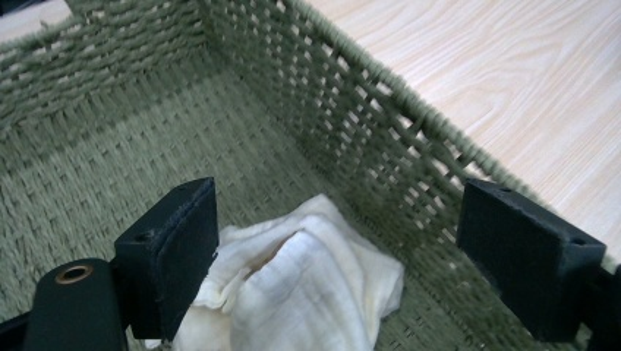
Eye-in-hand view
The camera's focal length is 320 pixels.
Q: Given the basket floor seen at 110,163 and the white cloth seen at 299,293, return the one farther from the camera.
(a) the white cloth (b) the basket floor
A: (b)
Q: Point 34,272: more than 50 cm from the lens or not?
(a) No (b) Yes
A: (a)
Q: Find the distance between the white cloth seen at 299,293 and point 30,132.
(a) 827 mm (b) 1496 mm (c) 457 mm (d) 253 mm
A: (d)
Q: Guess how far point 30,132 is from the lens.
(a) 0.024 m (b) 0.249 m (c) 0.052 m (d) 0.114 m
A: (b)
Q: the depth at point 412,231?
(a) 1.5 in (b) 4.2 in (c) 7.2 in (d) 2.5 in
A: (c)
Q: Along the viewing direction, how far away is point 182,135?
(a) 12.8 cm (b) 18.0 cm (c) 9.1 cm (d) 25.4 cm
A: (d)
